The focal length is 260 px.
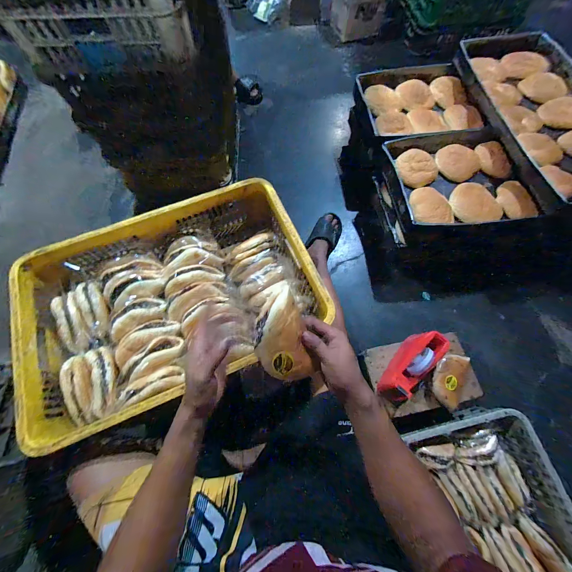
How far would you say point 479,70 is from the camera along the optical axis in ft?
3.361

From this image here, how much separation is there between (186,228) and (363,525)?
697mm

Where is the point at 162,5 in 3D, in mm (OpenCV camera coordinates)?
(-255, -581, 528)

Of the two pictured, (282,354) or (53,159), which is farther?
(53,159)

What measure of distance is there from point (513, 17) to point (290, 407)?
1.978 m

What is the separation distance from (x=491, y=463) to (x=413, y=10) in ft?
6.768

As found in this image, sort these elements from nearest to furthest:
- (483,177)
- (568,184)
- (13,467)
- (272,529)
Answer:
(272,529)
(13,467)
(568,184)
(483,177)

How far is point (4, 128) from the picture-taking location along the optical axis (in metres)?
1.226

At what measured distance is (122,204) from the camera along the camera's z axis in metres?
1.132

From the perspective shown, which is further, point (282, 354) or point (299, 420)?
point (299, 420)

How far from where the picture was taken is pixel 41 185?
1232 millimetres

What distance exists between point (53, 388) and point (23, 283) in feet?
0.770

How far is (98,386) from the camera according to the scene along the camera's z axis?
20.99 inches

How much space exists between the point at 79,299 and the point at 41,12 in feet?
1.950

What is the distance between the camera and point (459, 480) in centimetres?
68.7

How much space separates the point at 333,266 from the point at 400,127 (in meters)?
0.575

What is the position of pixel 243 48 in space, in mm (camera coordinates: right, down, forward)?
(-278, -1534, 1652)

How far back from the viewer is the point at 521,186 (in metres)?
0.842

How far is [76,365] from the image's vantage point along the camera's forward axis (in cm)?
54.6

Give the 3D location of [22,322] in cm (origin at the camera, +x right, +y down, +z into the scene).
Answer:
(-53.8, 7.5, 52.2)

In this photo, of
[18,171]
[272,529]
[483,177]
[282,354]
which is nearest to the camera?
[282,354]

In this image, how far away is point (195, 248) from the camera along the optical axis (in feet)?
2.112

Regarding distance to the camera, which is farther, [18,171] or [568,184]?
[18,171]
